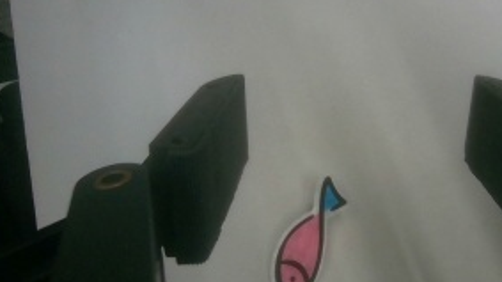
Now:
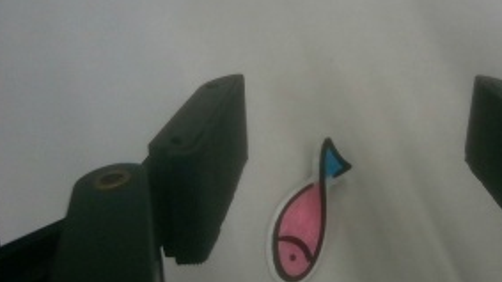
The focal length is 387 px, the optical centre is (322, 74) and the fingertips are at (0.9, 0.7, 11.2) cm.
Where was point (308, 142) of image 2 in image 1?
[310, 178]
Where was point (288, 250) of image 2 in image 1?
[289, 273]
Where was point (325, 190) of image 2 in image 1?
[323, 221]
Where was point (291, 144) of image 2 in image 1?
[295, 179]
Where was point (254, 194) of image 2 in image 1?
[260, 218]
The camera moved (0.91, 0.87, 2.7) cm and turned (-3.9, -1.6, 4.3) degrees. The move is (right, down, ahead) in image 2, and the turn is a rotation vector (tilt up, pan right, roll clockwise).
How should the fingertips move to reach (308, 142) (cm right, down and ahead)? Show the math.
In image 1: (310, 178)
Lens distortion: small
Without the rotation = (310, 178) rotated by (3.9, 1.6, -4.3) degrees = (328, 150)
Disparity in x = 328 - 308 = 20 px
Pixels from centre = 328 - 322 = 6 px
Depth = (focal length * move right - pixels from centre * move ahead) / disparity = (387 * 0.91 - 6 * 2.7) / 20 = (352.17 - 16.2) / 20 = 335.97 / 20 = 16.8 cm
Right of the camera = (x - centre x) * depth / focal length = (308 - 322) * 16.8 / 387 = -0.6 cm
Down from the camera = (y - centre y) * depth / focal length = (142 - 74) * 16.8 / 387 = 3.0 cm
Offset = (right, down, depth) - fingertips = (-0.6, 3.0, 16.8) - (0.9, 0.7, 11.2) = (-1.5, 2.3, 5.6) cm
Is that point where the fingertips would close? no
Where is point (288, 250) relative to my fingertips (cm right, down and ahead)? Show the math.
In image 1: (289, 273)
Lens distortion: small
Without the rotation = (289, 273) rotated by (3.9, 1.6, -4.3) degrees = (314, 242)
Disparity in x = 314 - 288 = 26 px
Pixels from centre = 314 - 322 = -8 px
Depth = (focal length * move right - pixels from centre * move ahead) / disparity = (387 * 0.91 - (-8) * 2.7) / 26 = (352.17 - (-21.6)) / 26 = 373.77 / 26 = 14.4 cm
Right of the camera = (x - centre x) * depth / focal length = (288 - 322) * 14.4 / 387 = -1.3 cm
Down from the camera = (y - centre y) * depth / focal length = (250 - 74) * 14.4 / 387 = 6.5 cm
Offset = (right, down, depth) - fingertips = (-1.3, 6.5, 14.4) - (0.9, 0.7, 11.2) = (-2.2, 5.8, 3.2) cm
Is that point where the fingertips would close? no
